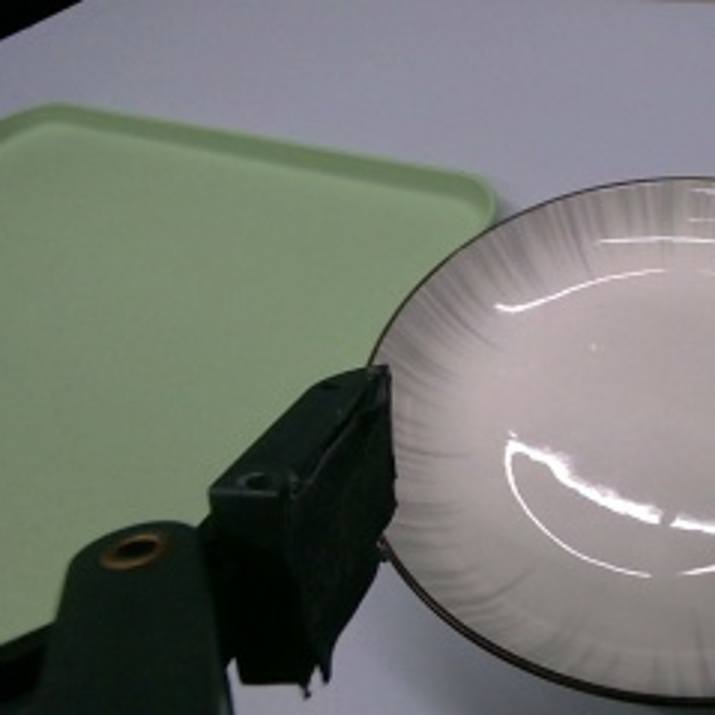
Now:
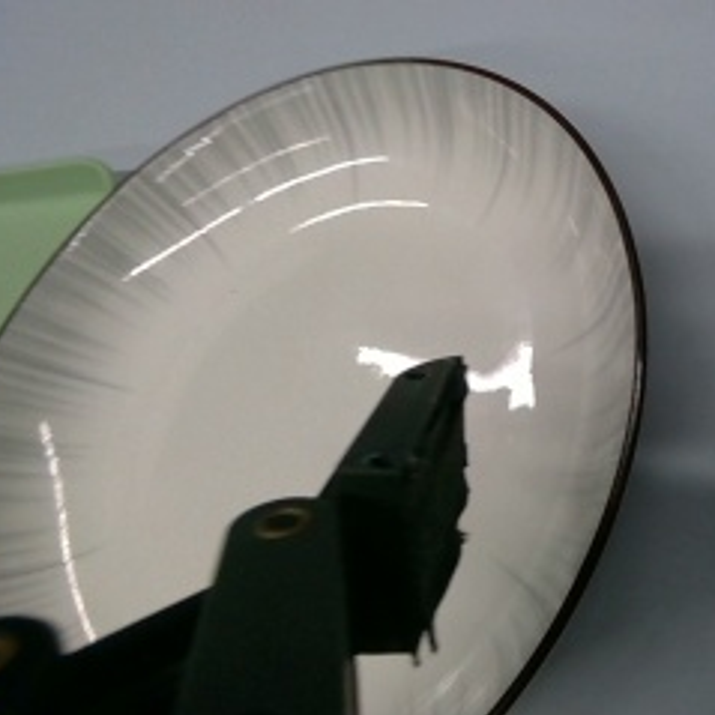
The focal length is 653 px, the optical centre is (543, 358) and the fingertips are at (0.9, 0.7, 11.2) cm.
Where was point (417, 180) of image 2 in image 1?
out of view
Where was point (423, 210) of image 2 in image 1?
out of view
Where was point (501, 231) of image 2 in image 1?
out of view
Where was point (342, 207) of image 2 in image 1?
[701, 270]
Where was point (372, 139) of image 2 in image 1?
out of view
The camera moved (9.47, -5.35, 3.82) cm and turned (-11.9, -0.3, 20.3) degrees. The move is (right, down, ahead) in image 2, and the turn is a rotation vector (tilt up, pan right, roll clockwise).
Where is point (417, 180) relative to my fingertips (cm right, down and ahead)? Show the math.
Match in image 1: out of view, so can't triangulate
Depth ~ 17.9 cm
Right of the camera = (x - centre x) * depth / focal length = (417 - 543) * 17.9 / 653 = -3.5 cm
Down from the camera = (y - centre y) * depth / focal length = (180 - 358) * 17.9 / 653 = -4.9 cm
Offset = (right, down, depth) - fingertips = (-3.5, -4.9, 17.9) - (0.9, 0.7, 11.2) = (-4.4, -5.6, 6.7) cm
Between the fingers? no
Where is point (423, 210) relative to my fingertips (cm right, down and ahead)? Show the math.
Match in image 1: out of view, so can't triangulate
Depth ~ 17.7 cm
Right of the camera = (x - centre x) * depth / focal length = (423 - 543) * 17.7 / 653 = -3.3 cm
Down from the camera = (y - centre y) * depth / focal length = (210 - 358) * 17.7 / 653 = -4.0 cm
Offset = (right, down, depth) - fingertips = (-3.3, -4.0, 17.7) - (0.9, 0.7, 11.2) = (-4.2, -4.7, 6.5) cm
Between the fingers? no
